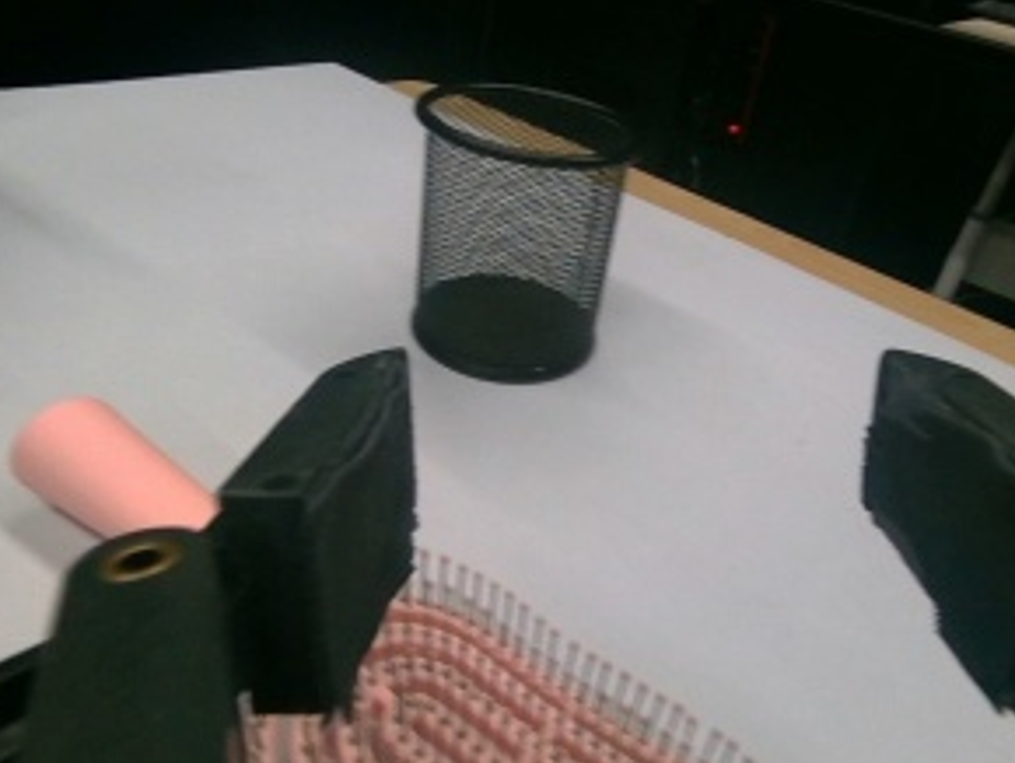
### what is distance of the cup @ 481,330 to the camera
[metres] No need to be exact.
It's roughly 0.30 metres from the lens.

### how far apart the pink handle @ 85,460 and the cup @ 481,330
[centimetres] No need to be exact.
Just about 14 centimetres.

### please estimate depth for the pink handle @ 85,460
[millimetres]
Looks like 203 millimetres.

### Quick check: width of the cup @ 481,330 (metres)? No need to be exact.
My estimate is 0.07 metres.

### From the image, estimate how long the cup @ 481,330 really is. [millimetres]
Approximately 123 millimetres.

